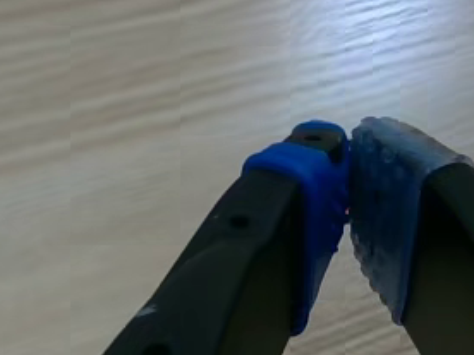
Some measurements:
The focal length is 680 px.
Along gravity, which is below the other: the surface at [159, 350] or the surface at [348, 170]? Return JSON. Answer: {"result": "surface at [348, 170]"}
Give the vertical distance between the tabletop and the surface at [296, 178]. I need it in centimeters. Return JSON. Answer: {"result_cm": 9}
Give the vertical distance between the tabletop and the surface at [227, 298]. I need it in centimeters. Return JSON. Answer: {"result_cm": 11}
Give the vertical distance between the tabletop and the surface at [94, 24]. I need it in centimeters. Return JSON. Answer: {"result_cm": 0}
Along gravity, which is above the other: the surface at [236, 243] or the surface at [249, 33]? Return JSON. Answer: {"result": "surface at [236, 243]"}
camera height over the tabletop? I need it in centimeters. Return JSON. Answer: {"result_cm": 20}
